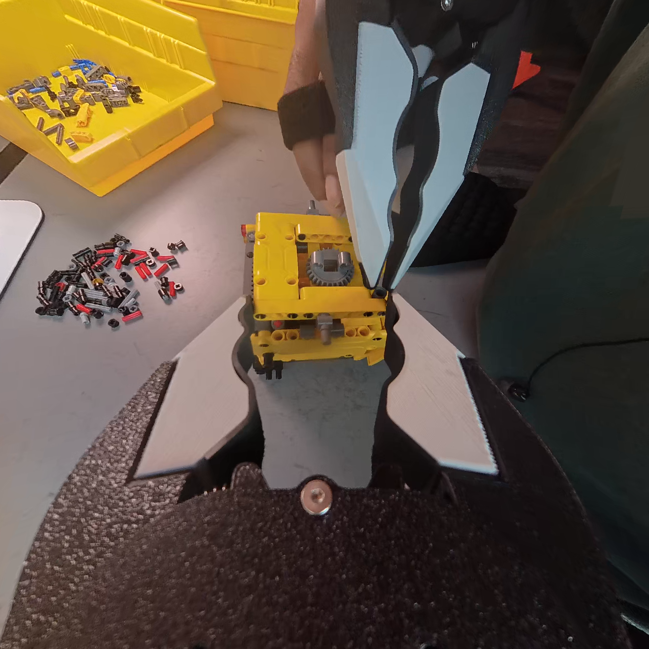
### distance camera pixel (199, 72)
341 mm.

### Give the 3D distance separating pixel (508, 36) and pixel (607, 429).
217 mm.

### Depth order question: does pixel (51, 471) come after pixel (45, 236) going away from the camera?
No.

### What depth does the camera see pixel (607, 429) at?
168 mm.

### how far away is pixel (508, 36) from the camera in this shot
116 mm.

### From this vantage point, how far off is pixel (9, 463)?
198 mm.

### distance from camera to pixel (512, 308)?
221 mm.

